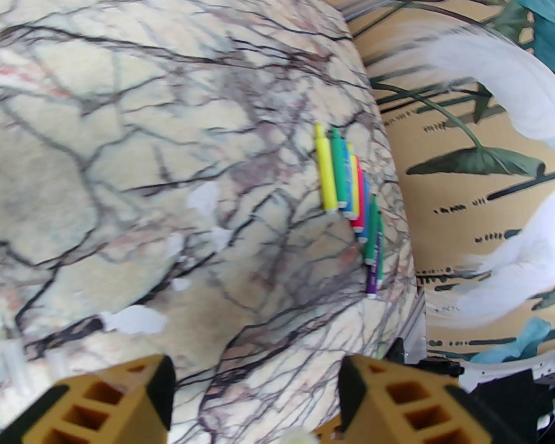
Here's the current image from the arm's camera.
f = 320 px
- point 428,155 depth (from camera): 64.6 cm
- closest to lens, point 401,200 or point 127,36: Point 127,36
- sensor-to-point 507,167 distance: 53.6 cm
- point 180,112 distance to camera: 24.7 cm
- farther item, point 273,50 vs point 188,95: Point 273,50
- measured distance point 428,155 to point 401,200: 12.9 cm
